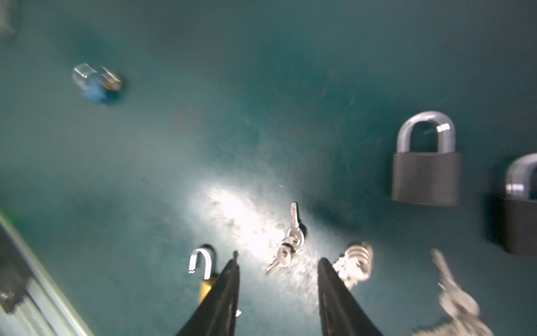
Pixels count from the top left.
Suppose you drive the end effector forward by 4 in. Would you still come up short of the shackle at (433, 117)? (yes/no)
no

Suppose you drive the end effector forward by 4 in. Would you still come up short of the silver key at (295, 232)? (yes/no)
no

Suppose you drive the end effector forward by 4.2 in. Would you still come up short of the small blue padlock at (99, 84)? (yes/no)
yes

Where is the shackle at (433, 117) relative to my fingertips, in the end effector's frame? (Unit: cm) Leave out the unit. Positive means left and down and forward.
-9.5, -5.9, +5.1

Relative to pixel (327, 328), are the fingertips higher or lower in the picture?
higher

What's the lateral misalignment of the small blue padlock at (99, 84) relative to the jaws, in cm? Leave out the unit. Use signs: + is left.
+18.1

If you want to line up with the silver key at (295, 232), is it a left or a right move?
right

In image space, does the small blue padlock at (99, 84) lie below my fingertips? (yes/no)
no

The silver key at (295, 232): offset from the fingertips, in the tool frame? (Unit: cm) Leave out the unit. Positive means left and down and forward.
-1.4, +2.3, +4.5

